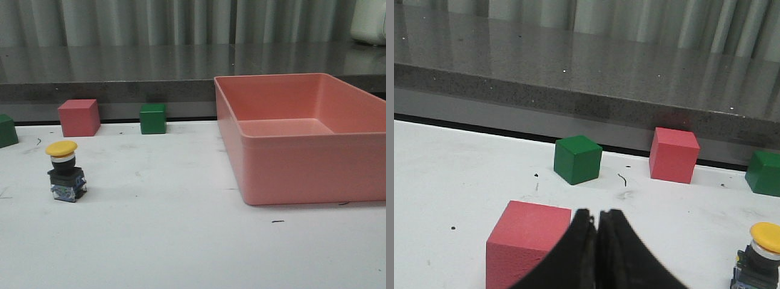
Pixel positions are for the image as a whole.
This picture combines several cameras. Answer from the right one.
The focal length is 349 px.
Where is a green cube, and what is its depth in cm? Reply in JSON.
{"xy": [577, 159], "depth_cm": 46.2}
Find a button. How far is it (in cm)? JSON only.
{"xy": [762, 267], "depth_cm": 31.0}
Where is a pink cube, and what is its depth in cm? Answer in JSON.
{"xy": [526, 245], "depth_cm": 27.4}
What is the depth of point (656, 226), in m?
0.422
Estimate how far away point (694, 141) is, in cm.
51.8
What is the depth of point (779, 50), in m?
1.109
